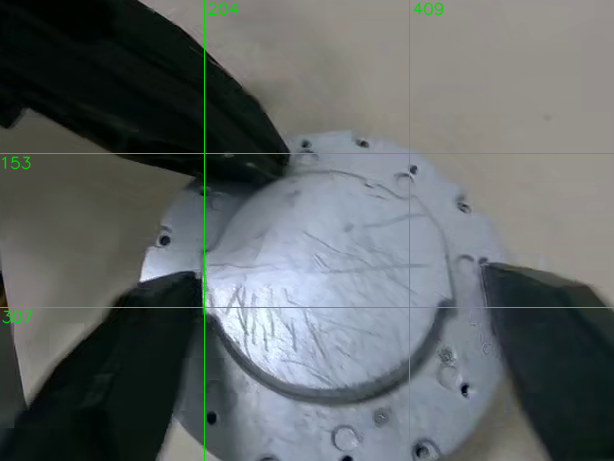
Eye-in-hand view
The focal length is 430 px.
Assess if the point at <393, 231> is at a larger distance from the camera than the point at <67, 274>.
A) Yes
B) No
B) No
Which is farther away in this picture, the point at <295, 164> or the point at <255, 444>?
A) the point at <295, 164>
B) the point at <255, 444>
A) the point at <295, 164>
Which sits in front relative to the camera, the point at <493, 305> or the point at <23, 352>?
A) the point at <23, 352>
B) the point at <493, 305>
B) the point at <493, 305>
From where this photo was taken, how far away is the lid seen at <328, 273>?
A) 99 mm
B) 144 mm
A) 99 mm
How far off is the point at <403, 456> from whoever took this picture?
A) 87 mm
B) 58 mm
A) 87 mm
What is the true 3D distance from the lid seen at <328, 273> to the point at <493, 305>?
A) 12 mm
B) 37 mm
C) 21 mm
B) 37 mm
